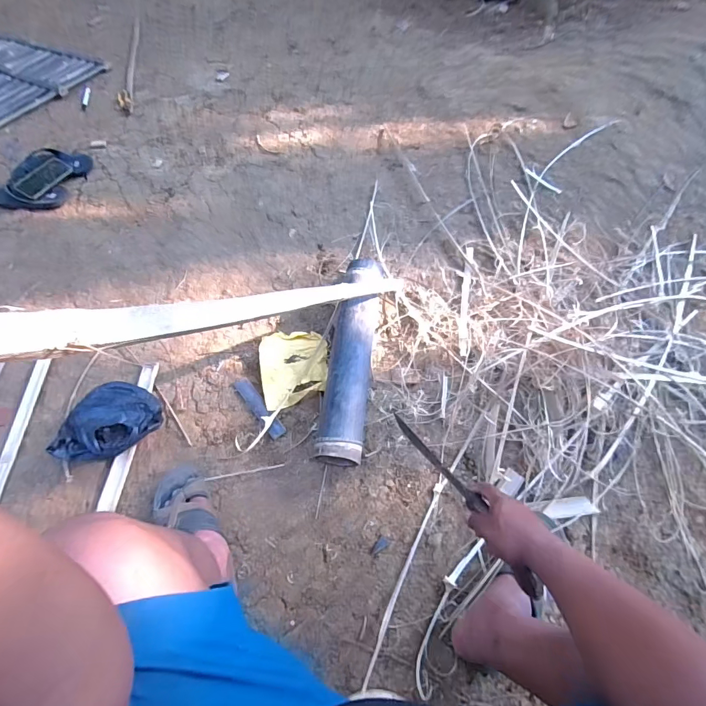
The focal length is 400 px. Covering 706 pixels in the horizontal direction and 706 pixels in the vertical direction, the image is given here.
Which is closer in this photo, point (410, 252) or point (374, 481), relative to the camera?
point (374, 481)

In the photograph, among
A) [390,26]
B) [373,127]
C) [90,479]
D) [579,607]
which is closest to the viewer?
[579,607]

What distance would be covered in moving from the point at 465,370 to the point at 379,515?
354mm

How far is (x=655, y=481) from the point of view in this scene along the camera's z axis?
779mm

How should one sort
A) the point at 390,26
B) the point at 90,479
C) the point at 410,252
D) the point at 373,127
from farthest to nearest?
the point at 390,26 > the point at 373,127 > the point at 410,252 > the point at 90,479

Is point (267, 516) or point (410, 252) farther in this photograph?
point (410, 252)

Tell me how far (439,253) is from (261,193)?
1.915 feet

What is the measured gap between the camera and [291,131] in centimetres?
141.2

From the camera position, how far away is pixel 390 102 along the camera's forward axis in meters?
1.470

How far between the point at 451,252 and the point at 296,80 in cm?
107.6

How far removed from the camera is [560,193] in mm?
1194

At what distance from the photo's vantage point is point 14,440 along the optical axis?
34.36 inches

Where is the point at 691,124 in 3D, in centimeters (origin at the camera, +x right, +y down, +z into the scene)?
(114.1, -77.0, 134.9)

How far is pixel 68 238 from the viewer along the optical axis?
3.814ft

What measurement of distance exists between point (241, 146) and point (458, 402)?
1.147 meters

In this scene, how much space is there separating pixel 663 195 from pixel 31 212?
6.210ft

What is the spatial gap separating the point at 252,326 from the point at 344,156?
0.695 m

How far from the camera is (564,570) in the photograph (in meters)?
0.417

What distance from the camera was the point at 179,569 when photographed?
374mm

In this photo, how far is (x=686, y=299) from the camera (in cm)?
95.6

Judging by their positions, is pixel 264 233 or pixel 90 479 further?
pixel 264 233

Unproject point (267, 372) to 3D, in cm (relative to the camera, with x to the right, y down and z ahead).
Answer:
(-19.6, 4.4, 91.4)

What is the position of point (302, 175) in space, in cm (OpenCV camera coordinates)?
(-16.2, -56.9, 127.9)
